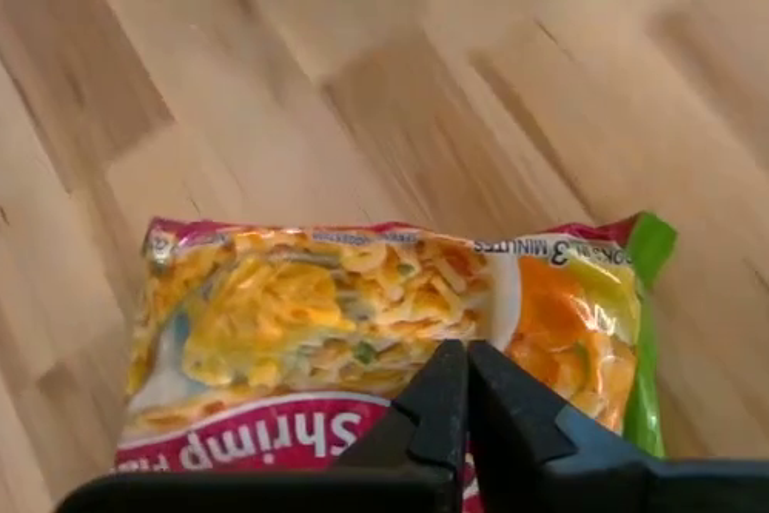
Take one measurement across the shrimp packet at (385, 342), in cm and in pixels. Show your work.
Real span: about 12.9 cm
Endpoints: (133, 345), (652, 339)
Span in the image = sqrt((652 - 133)^2 + (345 - 339)^2) = 519 px
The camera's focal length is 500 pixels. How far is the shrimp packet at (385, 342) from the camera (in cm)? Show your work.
Distance = focal length * real span / span in the image = 500 * 12.9 / 519 = 12.4 cm
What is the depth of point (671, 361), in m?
0.130
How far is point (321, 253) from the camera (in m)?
0.118
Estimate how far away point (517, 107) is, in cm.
14.8
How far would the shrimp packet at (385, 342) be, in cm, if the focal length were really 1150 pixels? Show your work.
Distance = focal length * real span / span in the image = 1150 * 12.9 / 519 = 28.6 cm
